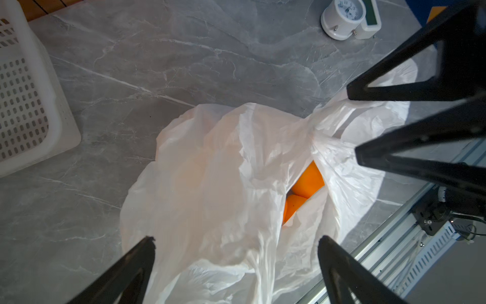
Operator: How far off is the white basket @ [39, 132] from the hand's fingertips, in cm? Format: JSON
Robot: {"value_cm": 41}
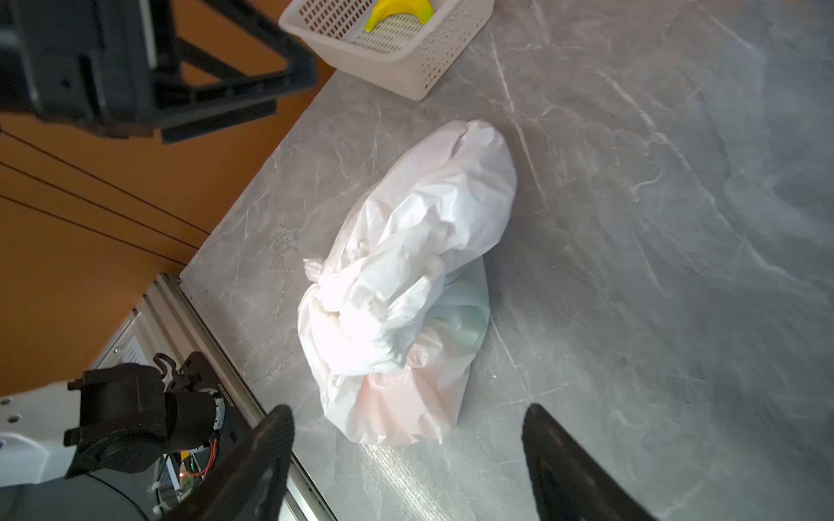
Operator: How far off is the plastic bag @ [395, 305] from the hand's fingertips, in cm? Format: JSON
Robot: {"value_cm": 7}
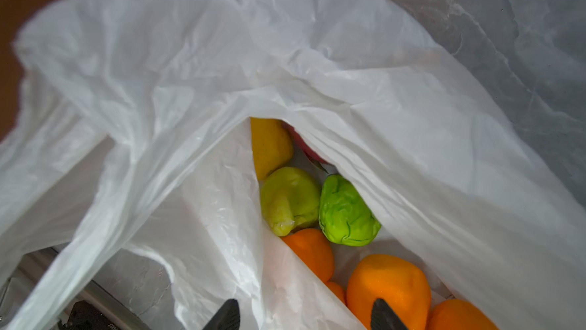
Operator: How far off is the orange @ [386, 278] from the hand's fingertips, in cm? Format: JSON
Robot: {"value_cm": 13}
